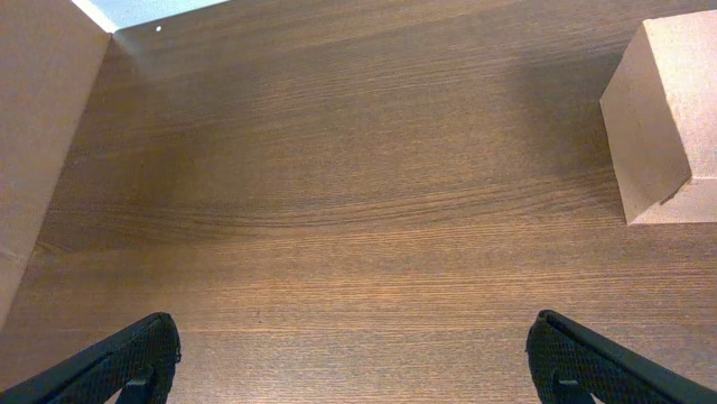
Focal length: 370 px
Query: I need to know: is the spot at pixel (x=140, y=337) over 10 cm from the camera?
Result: no
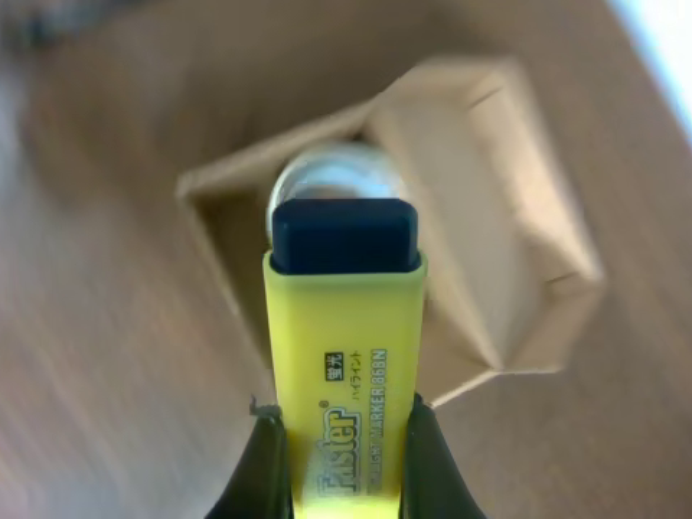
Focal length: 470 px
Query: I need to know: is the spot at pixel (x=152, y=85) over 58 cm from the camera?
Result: no
